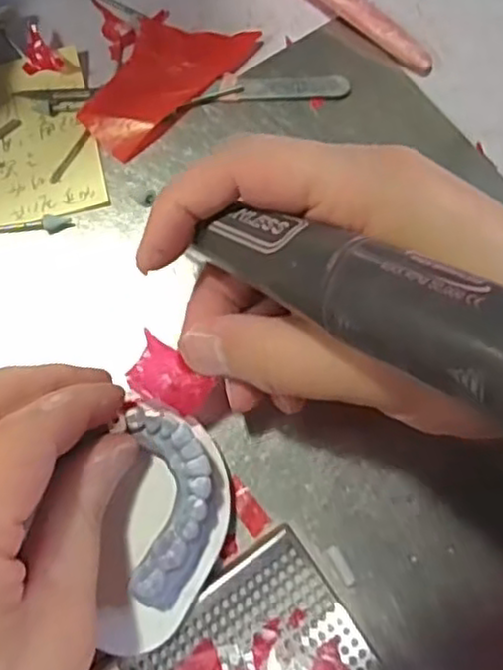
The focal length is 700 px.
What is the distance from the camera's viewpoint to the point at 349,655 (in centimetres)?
24.5

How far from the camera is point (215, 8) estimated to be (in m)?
0.297

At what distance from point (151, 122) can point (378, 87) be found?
0.322ft

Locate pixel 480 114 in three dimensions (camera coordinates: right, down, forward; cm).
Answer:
(9.6, -9.4, 30.0)

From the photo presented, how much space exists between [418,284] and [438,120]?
0.524 ft

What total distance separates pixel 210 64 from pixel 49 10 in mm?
78

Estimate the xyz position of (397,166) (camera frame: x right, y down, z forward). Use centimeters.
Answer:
(3.8, -4.5, 18.4)

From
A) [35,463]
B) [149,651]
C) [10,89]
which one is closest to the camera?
[35,463]

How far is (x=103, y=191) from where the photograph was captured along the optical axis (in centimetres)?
27.2

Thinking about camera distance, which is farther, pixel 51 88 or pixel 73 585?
pixel 51 88

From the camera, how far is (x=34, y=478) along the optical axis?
0.598ft

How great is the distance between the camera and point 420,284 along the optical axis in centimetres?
16.1

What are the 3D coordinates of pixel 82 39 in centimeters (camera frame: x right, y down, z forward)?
(-7.4, -13.0, 28.8)

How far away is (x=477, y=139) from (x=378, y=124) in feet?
0.136

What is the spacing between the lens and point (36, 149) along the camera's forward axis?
27.6 centimetres

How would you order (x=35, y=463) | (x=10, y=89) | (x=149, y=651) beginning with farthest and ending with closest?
(x=10, y=89), (x=149, y=651), (x=35, y=463)

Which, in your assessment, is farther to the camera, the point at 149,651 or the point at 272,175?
the point at 149,651

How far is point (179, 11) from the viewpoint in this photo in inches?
11.64

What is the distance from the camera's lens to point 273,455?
0.263 meters

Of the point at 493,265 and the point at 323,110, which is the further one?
the point at 323,110

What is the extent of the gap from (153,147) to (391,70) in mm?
107

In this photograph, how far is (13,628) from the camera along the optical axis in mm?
174

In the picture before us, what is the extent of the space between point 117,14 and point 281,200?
161mm
